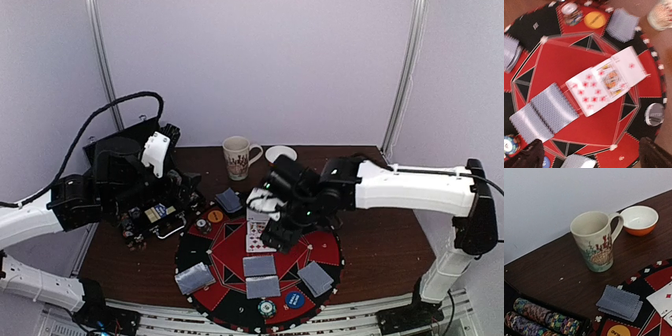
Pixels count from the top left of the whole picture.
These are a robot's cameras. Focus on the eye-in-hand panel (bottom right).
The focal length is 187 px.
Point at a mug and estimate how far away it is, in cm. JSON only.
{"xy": [594, 240], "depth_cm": 40.0}
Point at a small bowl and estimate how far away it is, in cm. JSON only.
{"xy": [639, 220], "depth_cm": 58.1}
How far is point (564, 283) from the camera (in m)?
0.484
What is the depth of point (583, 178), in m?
0.553
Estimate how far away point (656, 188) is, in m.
0.711
